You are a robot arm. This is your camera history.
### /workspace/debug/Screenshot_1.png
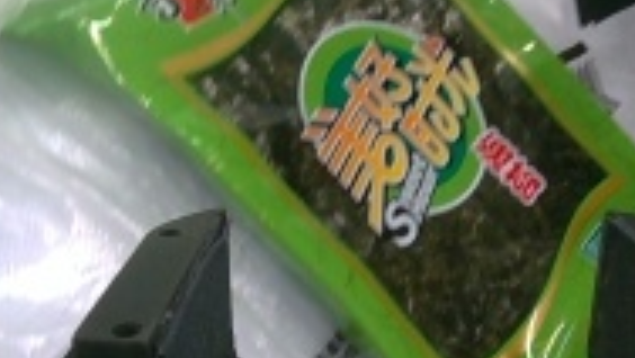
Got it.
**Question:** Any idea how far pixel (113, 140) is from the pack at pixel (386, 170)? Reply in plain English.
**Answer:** Estimated: 6.2 cm.

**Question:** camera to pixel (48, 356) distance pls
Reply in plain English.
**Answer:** About 14.0 cm.

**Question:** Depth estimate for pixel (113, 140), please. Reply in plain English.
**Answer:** Approximately 16.5 cm.

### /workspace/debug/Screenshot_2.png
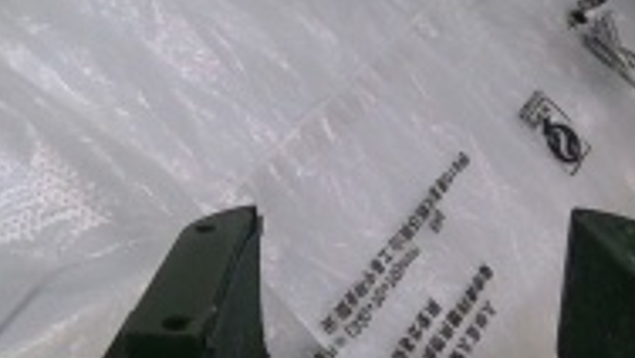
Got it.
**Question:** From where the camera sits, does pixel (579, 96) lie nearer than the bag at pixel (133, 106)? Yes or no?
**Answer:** no

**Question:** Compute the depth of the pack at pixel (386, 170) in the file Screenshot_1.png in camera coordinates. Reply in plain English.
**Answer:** Close to 17.0 cm.

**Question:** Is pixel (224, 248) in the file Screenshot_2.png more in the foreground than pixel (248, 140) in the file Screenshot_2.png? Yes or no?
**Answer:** yes

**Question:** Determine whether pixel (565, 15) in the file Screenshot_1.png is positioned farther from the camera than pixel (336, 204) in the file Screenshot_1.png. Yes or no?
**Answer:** yes

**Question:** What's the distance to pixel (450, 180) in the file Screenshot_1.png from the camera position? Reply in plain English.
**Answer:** Approximately 17.7 cm.

